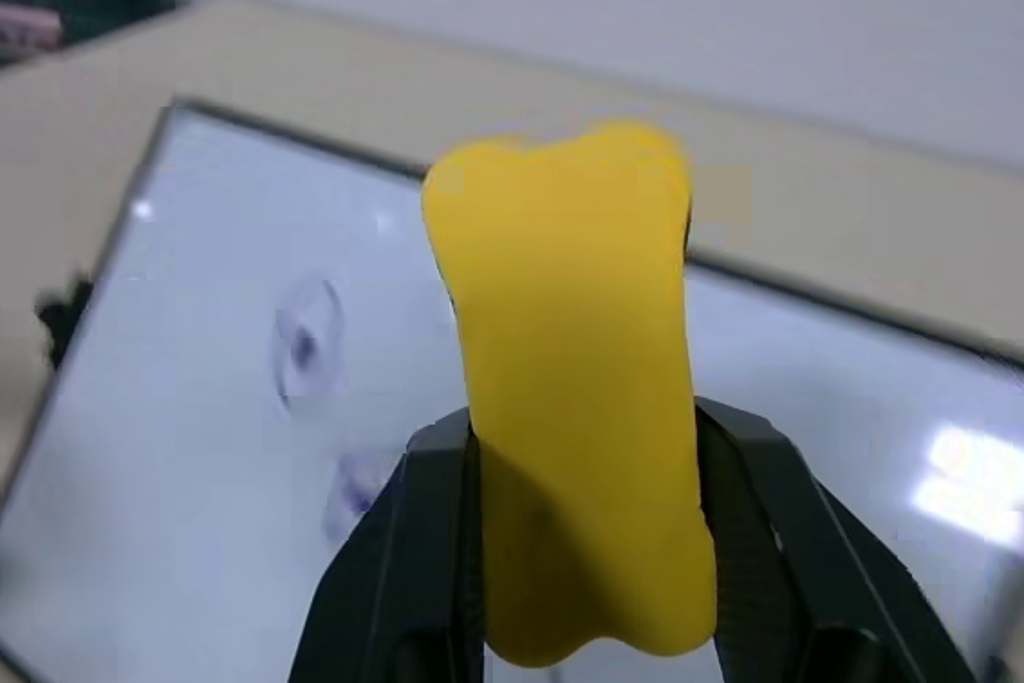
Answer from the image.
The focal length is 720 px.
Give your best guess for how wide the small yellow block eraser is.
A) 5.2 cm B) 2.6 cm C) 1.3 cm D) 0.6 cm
B) 2.6 cm
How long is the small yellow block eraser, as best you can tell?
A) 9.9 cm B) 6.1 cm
B) 6.1 cm
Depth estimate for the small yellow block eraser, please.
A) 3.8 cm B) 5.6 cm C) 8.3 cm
C) 8.3 cm
